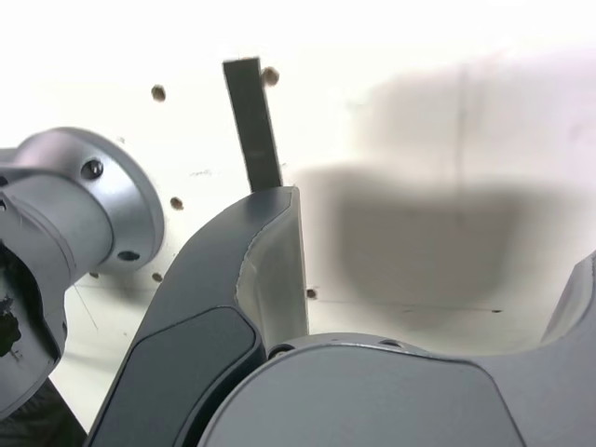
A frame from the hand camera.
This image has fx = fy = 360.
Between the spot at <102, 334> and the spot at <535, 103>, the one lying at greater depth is the spot at <102, 334>.
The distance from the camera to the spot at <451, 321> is 22.3 centimeters.
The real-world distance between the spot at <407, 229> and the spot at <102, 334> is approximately 28.0 centimeters.
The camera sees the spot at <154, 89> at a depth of 19.4 centimeters.
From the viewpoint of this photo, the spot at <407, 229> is 19.9 centimeters away.
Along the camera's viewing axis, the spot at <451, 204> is 18.6 centimeters out.
